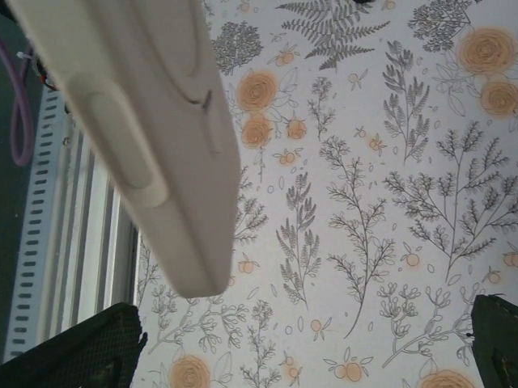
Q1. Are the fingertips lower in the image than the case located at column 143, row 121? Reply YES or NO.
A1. YES

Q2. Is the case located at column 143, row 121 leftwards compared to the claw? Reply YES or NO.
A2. YES

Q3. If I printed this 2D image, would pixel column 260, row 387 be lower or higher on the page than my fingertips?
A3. lower

